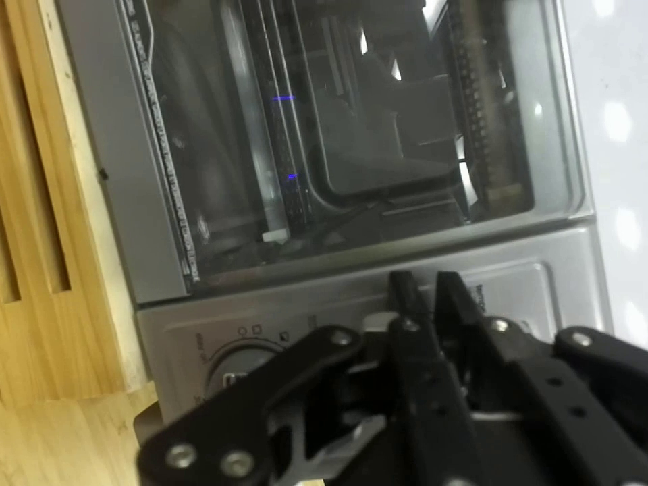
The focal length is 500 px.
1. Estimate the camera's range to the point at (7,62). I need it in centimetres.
~18.8 cm.
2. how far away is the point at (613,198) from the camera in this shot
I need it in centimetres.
~59.4 cm.
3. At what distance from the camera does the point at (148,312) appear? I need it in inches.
~7.4 in.
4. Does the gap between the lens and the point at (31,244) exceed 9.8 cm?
Yes.
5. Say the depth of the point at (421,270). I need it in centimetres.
~17.4 cm.
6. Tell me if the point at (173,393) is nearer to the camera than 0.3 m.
Yes.
